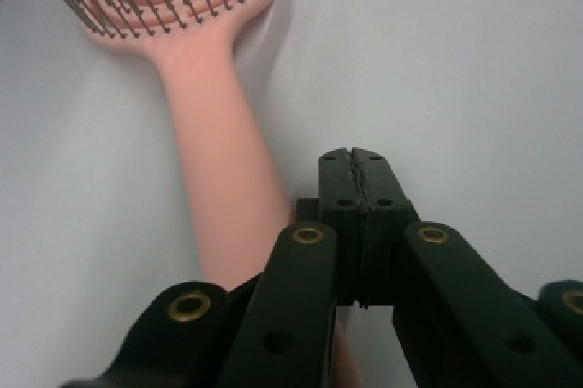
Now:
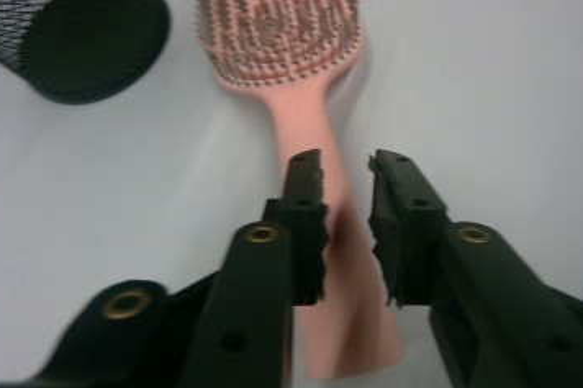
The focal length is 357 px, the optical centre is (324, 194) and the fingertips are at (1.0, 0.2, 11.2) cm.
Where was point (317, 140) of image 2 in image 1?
[226, 110]
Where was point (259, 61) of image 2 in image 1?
[138, 2]
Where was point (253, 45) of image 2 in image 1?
out of view
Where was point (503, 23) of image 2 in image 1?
out of view
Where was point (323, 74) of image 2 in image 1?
[227, 17]
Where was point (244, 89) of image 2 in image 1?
[121, 42]
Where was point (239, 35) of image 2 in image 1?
out of view
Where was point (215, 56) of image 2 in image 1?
[79, 0]
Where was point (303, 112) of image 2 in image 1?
[204, 71]
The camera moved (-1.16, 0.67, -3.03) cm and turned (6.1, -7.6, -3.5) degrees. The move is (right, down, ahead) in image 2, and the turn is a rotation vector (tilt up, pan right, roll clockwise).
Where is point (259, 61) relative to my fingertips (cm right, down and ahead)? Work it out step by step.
In image 1: (138, 2)
Lens distortion: small
Corrected for the turn = (138, 2) rotated by (-6.1, 7.6, 3.5) degrees = (211, 49)
Parallax in x = 211 - 259 = -48 px
Pixels from centre = 211 - 324 = -113 px
Depth = (focal length * move right - pixels from centre * move ahead) / parallax = (357 * (-1.16) - (-113) * (-3.03)) / (-48) = (-414.12 - 342.39) / (-48) = -756.51 / (-48) = 15.8 cm
Right of the camera = (x - centre x) * depth / focal length = (259 - 324) * 15.8 / 357 = -2.9 cm
Down from the camera = (y - centre y) * depth / focal length = (61 - 194) * 15.8 / 357 = -5.9 cm
Offset = (right, down, depth) - fingertips = (-2.9, -5.9, 15.8) - (1.0, 0.2, 11.2) = (-3.9, -6.1, 4.6) cm
Is that point where the fingertips would close? no
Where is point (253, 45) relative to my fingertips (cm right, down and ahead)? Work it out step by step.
In image 1: out of view, so can't triangulate
Depth by eye ~ 15.2 cm
Right of the camera = (x - centre x) * depth / focal length = (253 - 324) * 15.2 / 357 = -3.0 cm
Down from the camera = (y - centre y) * depth / focal length = (45 - 194) * 15.2 / 357 = -6.3 cm
Offset = (right, down, depth) - fingertips = (-3.0, -6.3, 15.2) - (1.0, 0.2, 11.2) = (-4.0, -6.5, 4.0) cm
Is that point where the fingertips would close? no
